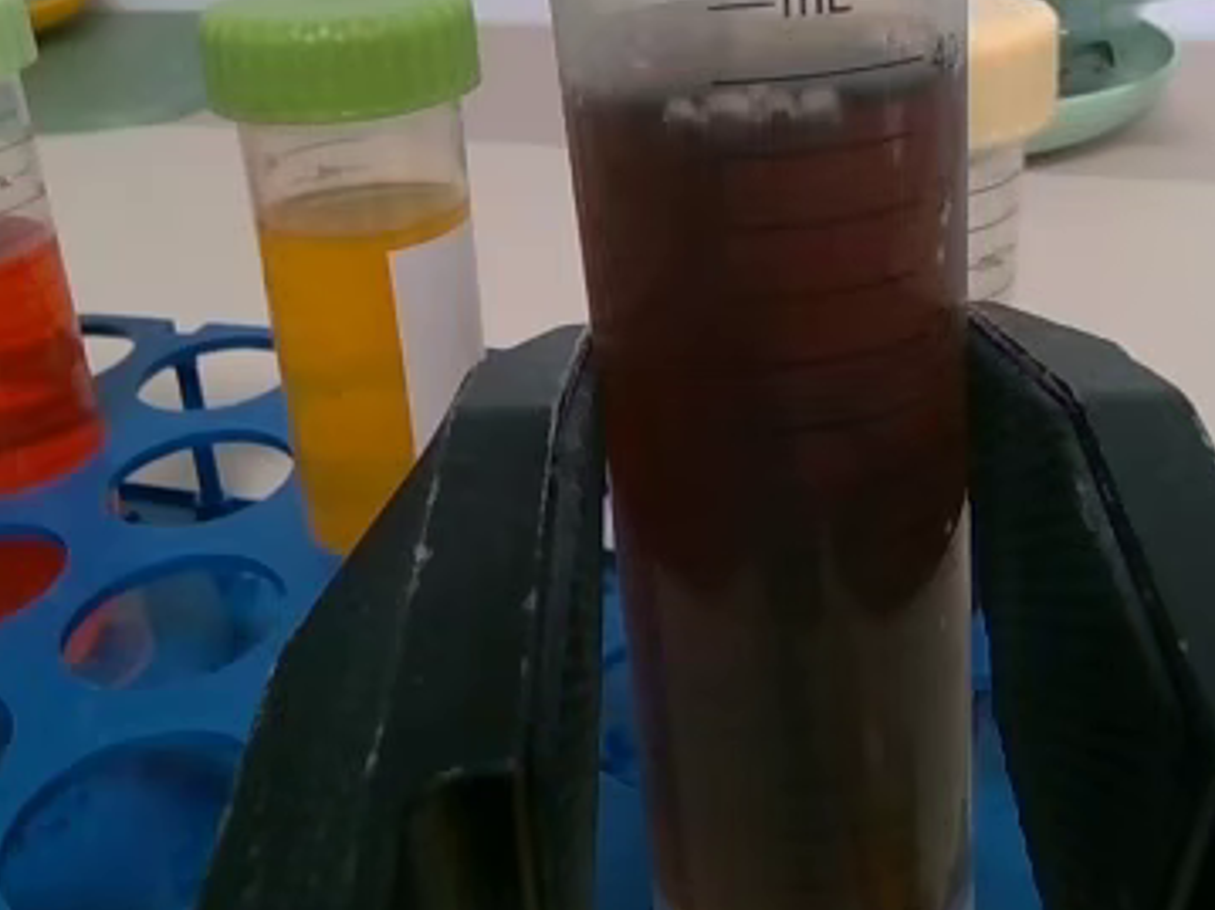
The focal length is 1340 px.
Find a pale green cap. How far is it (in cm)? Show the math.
Position in the image: (316, 49)
Edge pixels: (206, 63), (475, 36)
Size in the image = √((475 - 206)² + (63 - 36)²) = 270 px
Physical size ≈ 3.4 cm
Depth = focal length × physical size / size in the image = 1340 × 3.4 / 270 = 16.9 cm
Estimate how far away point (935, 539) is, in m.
0.092
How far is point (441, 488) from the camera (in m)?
0.074
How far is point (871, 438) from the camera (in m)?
0.087
